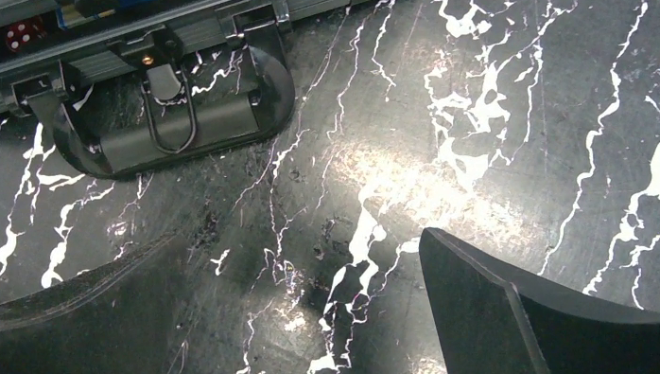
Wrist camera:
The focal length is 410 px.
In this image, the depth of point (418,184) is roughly 23 cm.
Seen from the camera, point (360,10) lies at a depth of 24 cm.
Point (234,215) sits 24 cm from the camera.
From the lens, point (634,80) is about 23 cm away.
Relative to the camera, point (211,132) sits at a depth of 22 cm.
